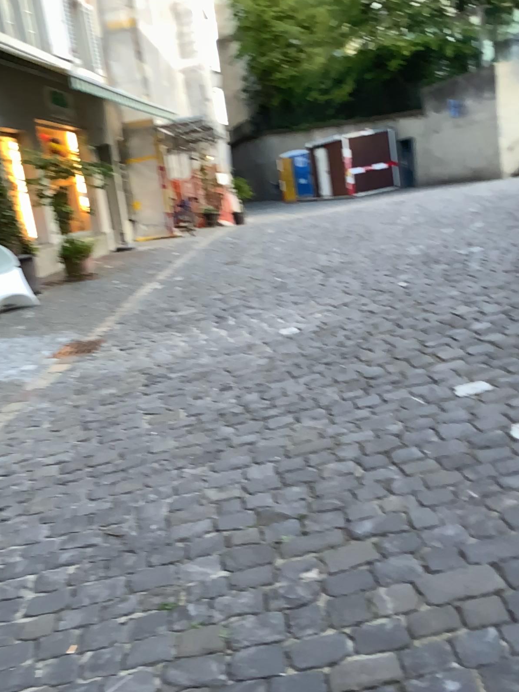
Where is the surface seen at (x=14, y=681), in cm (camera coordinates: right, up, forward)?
(-68, -94, 192)

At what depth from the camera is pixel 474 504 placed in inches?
90.2

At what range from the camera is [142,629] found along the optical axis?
203 centimetres

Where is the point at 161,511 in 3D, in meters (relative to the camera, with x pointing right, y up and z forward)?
(-0.38, -0.65, 2.69)

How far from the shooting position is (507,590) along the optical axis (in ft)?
6.11

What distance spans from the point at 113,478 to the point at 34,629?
99 centimetres

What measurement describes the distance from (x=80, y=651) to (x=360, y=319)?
3.26 metres

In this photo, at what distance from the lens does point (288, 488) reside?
8.74 ft

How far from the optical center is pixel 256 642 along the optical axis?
6.17 ft

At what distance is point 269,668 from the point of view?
70.1 inches

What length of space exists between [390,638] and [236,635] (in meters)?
0.42

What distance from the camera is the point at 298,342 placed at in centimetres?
457

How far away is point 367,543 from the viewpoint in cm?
220

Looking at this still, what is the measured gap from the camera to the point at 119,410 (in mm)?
3952

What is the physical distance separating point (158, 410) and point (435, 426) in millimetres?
1580

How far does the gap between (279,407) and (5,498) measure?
1.36 m

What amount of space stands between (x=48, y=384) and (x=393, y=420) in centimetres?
264

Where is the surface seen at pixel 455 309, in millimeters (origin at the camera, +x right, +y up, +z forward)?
(1270, 236, 4531)
